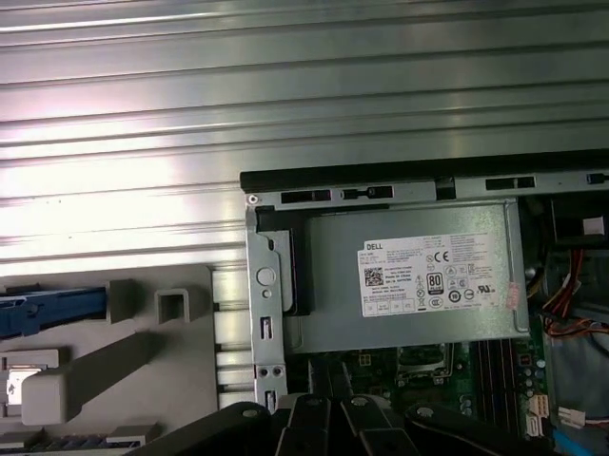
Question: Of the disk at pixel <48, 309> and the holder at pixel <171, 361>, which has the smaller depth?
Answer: disk

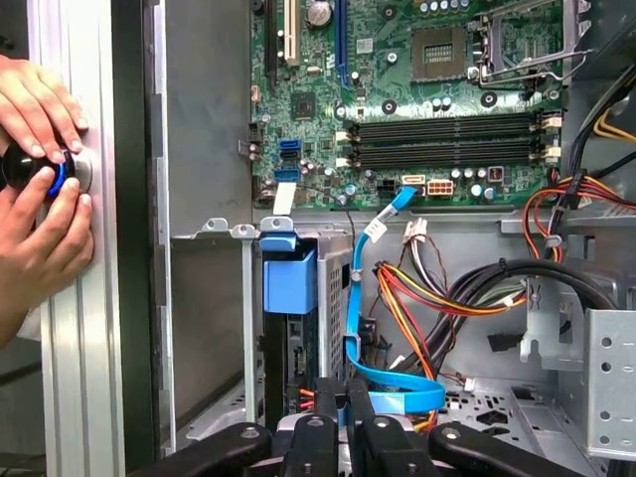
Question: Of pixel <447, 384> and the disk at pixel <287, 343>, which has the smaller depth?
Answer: disk at pixel <287, 343>

